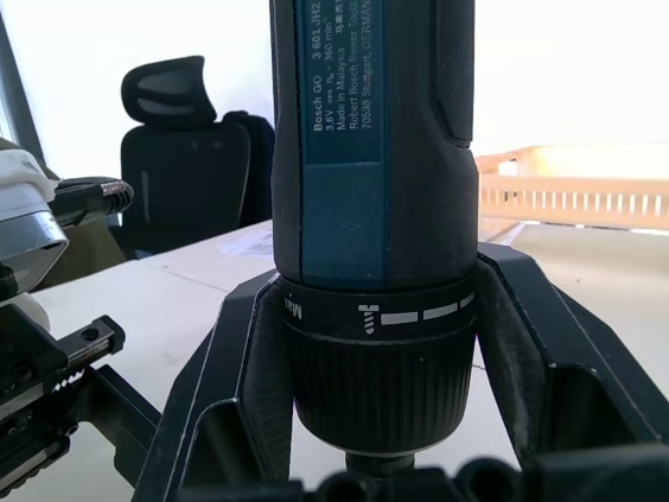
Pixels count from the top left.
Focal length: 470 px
Of the spot at pixel (606, 343) and the spot at pixel (485, 313), which lies nearer to the camera?
spot at pixel (606, 343)
What distance separates the spot at pixel (403, 185) from the camera? (in cm)
7.3
In the actual world, the spot at pixel (606, 343) is how far from the spot at pixel (499, 382)? (in cm)
2.0
camera to the spot at pixel (248, 342) distance pls
(in cm)
7.2
Say the depth of the spot at pixel (499, 382). (in cm)
7.8
Camera-to-spot at pixel (301, 299) range? (in cm)
8.0
What's the depth of the spot at pixel (323, 100) in this frame? (in cm)
7.2
If I drew a straight line from the spot at pixel (301, 299) to the spot at pixel (485, 313), how long would it be? (in cm)
3.3
